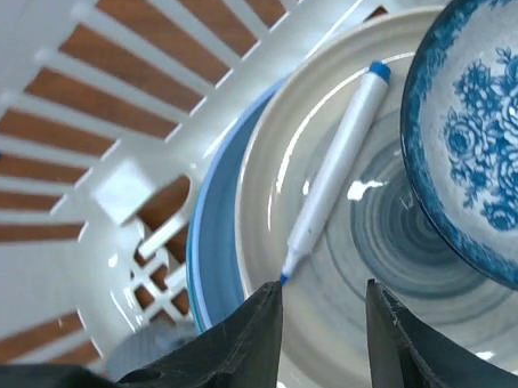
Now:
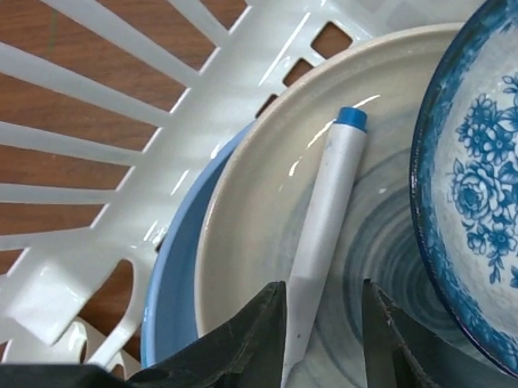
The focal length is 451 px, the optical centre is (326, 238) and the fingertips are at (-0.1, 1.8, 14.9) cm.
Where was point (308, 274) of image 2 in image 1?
[322, 194]
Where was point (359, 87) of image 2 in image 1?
[390, 49]
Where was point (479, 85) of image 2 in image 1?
[475, 50]
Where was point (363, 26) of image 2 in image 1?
[403, 9]
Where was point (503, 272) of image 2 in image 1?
[476, 202]
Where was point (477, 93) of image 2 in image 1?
[473, 57]
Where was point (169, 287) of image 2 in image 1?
[216, 184]
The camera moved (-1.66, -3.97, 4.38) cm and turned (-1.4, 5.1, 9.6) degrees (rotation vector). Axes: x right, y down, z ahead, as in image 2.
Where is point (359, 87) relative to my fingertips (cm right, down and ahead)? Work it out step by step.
Match in image 1: (390, 49)
Lens distortion: small
Without the rotation = (390, 49) rotated by (1.4, -5.1, -9.6) degrees = (317, 32)
Shift in y = 32 − 87 = -55 px
Pixels from centre = 32 − 238 = -206 px
Depth = (focal length × move down − pixels from centre × move ahead) ÷ shift = (451 × (-3.97) − (-206) × 4.38) ÷ (-55) = (-1790.47 − (-902.28)) ÷ (-55) = -888.19 ÷ (-55) = 16.1 cm
Right of the camera = (x − centre x) × depth ÷ focal length = (359 − 326) × 16.1 ÷ 451 = 1.2 cm
Down from the camera = (y − centre y) × depth ÷ focal length = (87 − 238) × 16.1 ÷ 451 = -5.4 cm
Offset = (right, down, depth) − fingertips = (1.2, -5.4, 16.1) − (-0.1, 1.8, 14.9) = (1.3, -7.2, 1.2) cm
Is that point where the fingertips would close? no
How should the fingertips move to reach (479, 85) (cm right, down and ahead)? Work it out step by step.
Match in image 1: (475, 50)
Lens distortion: small
Without the rotation = (475, 50) rotated by (1.4, -5.1, -9.6) degrees = (400, 23)
Shift in x = 400 − 479 = -79 px
Pixels from centre = 400 − 326 = 74 px
Depth = (focal length × move right − pixels from centre × move ahead) ÷ shift = (451 × (-1.66) − 74 × 4.38) ÷ (-79) = (-748.66 − 324.12) ÷ (-79) = -1072.78 ÷ (-79) = 13.6 cm
Right of the camera = (x − centre x) × depth ÷ focal length = (479 − 326) × 13.6 ÷ 451 = 4.6 cm
Down from the camera = (y − centre y) × depth ÷ focal length = (85 − 238) × 13.6 ÷ 451 = -4.6 cm
Offset = (right, down, depth) − fingertips = (4.6, -4.6, 13.6) − (-0.1, 1.8, 14.9) = (4.7, -6.4, -1.3) cm
Is that point where the fingertips would close? no
